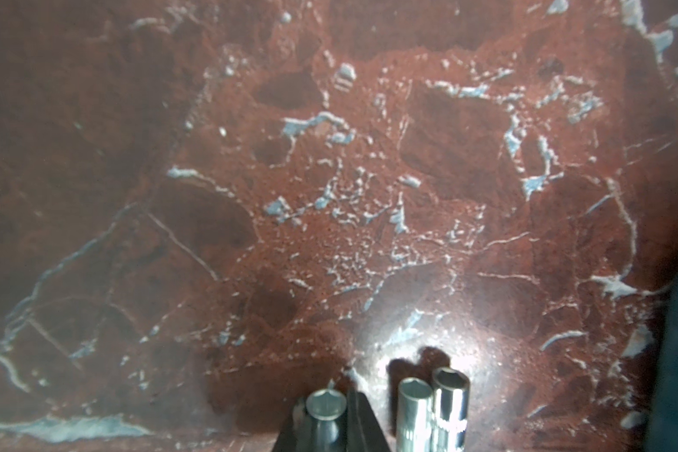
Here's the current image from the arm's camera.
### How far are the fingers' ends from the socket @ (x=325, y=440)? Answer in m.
0.010 m

